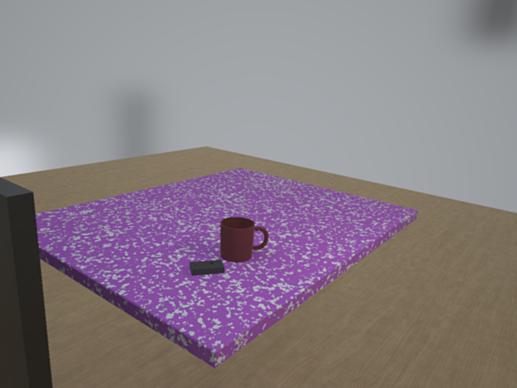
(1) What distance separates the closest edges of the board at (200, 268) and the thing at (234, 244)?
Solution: approx. 0.02 m
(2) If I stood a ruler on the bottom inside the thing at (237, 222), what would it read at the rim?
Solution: approx. 0.07 m
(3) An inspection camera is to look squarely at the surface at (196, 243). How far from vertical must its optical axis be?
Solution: approx. 0 degrees
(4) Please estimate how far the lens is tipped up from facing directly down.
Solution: approx. 73 degrees
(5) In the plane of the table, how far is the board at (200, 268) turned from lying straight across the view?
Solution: approx. 16 degrees
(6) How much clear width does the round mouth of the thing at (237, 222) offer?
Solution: approx. 0.07 m
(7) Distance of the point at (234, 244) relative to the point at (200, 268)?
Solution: approx. 0.09 m
